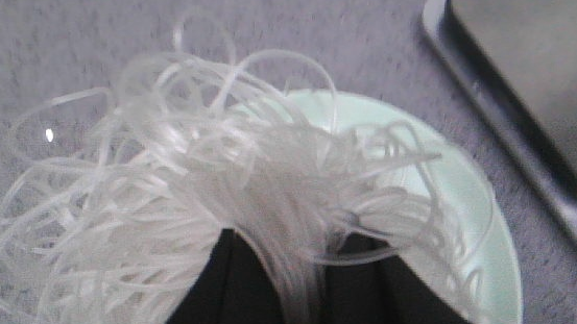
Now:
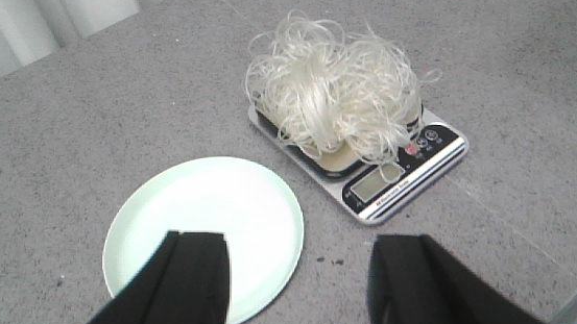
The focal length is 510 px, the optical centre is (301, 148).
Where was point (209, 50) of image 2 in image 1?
out of view
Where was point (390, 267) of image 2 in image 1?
on the gripper
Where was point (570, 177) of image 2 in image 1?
out of view
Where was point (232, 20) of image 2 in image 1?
out of view
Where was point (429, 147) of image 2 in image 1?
out of view
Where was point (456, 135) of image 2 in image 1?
out of view
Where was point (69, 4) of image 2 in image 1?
out of view
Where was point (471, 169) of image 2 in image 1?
out of view
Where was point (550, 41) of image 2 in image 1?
out of view
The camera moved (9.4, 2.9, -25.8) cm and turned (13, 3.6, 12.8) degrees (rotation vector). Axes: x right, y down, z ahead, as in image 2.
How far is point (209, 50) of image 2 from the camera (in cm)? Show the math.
Match in image 1: out of view, so can't triangulate
Estimated depth ≈ 68.3 cm
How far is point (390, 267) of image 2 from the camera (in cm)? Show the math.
Match in image 1: it moves with the camera, so can't triangulate
Estimated depth ≈ 10.1 cm
